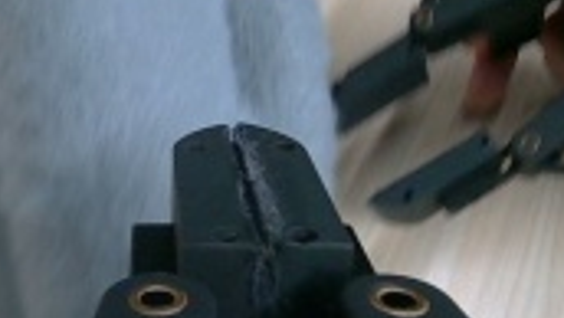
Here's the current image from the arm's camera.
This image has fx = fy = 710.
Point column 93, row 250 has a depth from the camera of 0.161 m.
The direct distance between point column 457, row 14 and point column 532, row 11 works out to 0.027 m.
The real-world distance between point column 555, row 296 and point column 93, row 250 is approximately 0.181 m.
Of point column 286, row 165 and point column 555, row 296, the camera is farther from point column 555, row 296.
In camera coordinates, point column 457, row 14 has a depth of 0.238 m.
